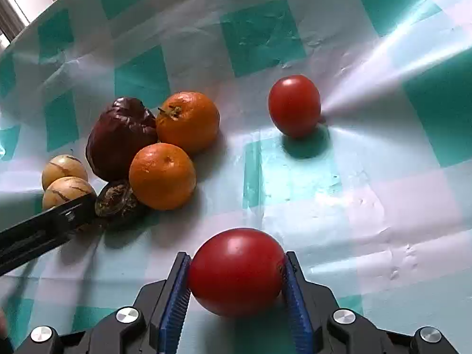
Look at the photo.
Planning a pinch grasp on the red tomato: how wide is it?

37 mm

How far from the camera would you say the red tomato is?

102 mm

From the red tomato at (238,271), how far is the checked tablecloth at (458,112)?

141 mm

